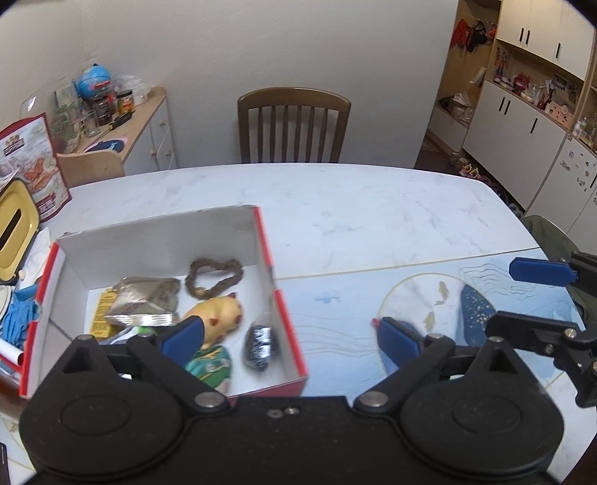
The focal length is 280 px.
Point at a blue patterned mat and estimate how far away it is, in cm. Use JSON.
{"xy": [335, 309], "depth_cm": 36.5}
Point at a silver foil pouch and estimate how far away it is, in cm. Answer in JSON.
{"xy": [146, 300], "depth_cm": 27.7}
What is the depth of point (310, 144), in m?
1.136
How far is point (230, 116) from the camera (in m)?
1.076
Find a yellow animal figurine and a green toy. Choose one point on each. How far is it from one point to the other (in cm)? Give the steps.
Yellow animal figurine: pixel (220, 315), depth ~ 29.7 cm
Green toy: pixel (210, 367), depth ~ 23.9 cm
Gap in the image plane ~ 3.8 cm
Depth gap = 29.7 - 23.9 = 5.8 cm
Distance = sqrt(gap in the image plane**2 + depth gap**2) = sqrt(3.8**2 + 5.8**2) = 6.9 cm
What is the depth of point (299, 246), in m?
0.437
